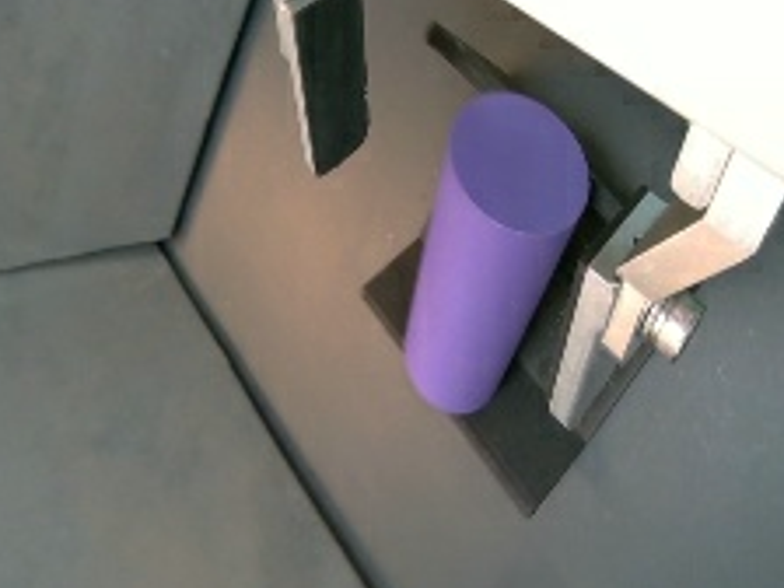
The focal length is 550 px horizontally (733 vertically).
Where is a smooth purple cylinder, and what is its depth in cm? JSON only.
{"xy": [512, 190], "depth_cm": 17.8}
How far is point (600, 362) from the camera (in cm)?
11.9
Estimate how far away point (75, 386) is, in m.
0.380
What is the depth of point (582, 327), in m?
0.115
